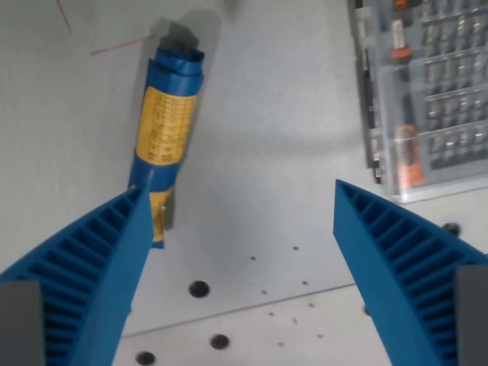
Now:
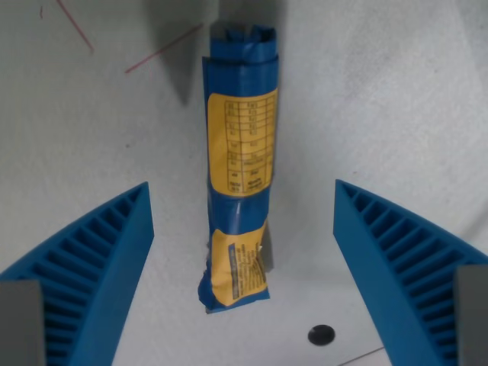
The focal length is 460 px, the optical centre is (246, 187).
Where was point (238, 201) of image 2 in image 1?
[152, 167]
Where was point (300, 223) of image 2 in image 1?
[199, 198]
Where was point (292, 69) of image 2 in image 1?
[214, 83]
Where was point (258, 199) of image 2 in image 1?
[167, 169]
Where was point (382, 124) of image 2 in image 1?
[270, 139]
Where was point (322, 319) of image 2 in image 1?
[202, 274]
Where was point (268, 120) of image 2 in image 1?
[184, 115]
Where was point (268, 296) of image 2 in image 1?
[162, 247]
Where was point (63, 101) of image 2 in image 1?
[38, 63]
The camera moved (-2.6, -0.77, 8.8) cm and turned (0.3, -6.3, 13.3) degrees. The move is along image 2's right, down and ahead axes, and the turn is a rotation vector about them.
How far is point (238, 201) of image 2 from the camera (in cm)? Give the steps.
In image 1: (152, 167)
Lens distortion: small
Without the rotation = (152, 167) rotated by (-0.3, 6.3, -13.3) degrees = (202, 186)
Disparity in x = 202 - 238 = -36 px
Pixels from centre = 202 - 246 = -44 px
Depth = (focal length × move right - pixels from centre × move ahead) / disparity = (460 × (-2.6) - (-44) × 8.8) / (-36) = (-1196 - (-387.2)) / (-36) = -808.8 / (-36) = 22.5 cm
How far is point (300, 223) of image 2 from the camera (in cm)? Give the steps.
In image 1: (199, 198)
Lens distortion: small
Without the rotation = (199, 198) rotated by (-0.3, 6.3, -13.3) degrees = (253, 205)
Disparity in x = 253 - 300 = -47 px
Pixels from centre = 253 - 246 = 7 px
Depth = (focal length × move right - pixels from centre × move ahead) / disparity = (460 × (-2.6) - 7 × 8.8) / (-47) = (-1196 - 61.6) / (-47) = -1257.6 / (-47) = 26.8 cm
